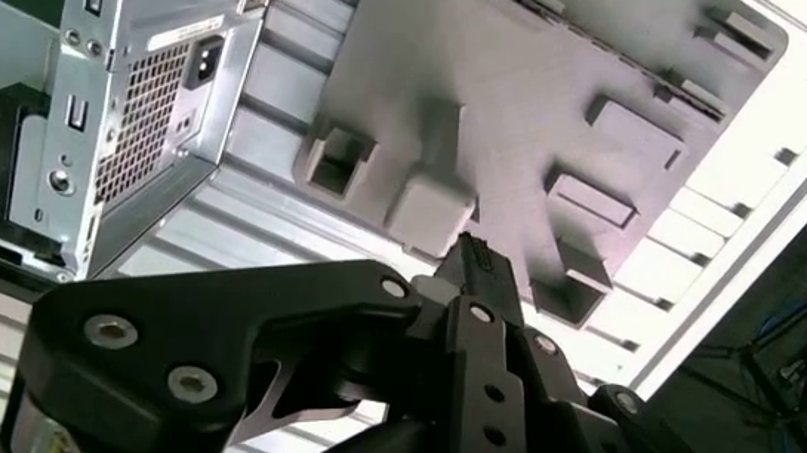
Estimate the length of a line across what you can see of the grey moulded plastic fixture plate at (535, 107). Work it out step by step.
Real span ≈ 21.4 cm
Edges: (356, 16), (689, 174)
Span in pixels = √((689 - 356)² + (174 - 16)²) = 369 px
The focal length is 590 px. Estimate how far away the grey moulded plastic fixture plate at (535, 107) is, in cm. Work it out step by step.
Distance from the camera = focal length · real span / span in pixels = 590 · 21.4 / 369 = 34.2 cm
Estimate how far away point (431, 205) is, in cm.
22.5
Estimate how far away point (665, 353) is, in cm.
43.5
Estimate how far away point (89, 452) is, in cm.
7.3
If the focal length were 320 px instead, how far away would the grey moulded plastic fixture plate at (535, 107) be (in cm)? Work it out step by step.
Distance from the camera = focal length · real span / span in pixels = 320 · 21.4 / 369 = 18.6 cm
